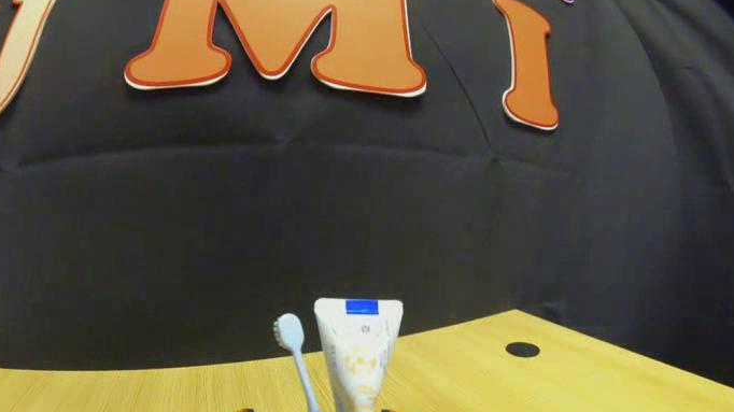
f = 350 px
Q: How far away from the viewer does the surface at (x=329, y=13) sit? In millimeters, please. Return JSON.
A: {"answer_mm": 386}
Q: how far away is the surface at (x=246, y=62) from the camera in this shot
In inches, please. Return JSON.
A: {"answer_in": 14.2}
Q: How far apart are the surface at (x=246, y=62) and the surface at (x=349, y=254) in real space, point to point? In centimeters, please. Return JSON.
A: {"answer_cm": 30.2}
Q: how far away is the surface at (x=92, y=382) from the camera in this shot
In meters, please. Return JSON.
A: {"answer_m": 0.279}
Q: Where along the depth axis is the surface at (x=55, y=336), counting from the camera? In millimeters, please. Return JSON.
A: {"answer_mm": 265}
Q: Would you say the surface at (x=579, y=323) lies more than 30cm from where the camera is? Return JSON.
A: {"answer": true}
